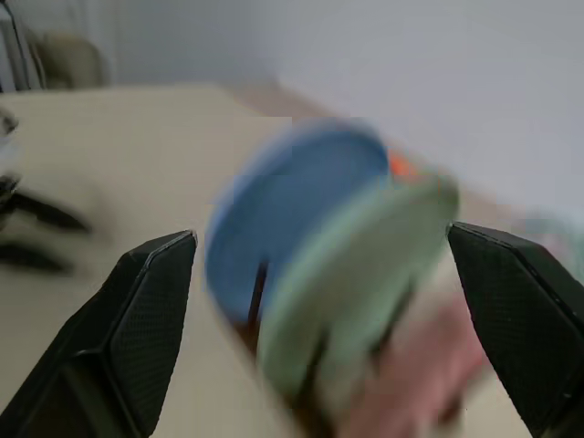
The range from the camera to the point at x=569, y=276 is 0.068m.
The point at x=307, y=365 is at a depth of 0.246m.
The camera's distance to the point at x=485, y=347 comes out to 0.084m.
The range from the camera to the point at x=530, y=353 is 0.069m.
The point at x=164, y=322 lies at a distance from the point at x=569, y=276 of about 0.082m.
The point at x=164, y=322 sits 0.078m from the camera.
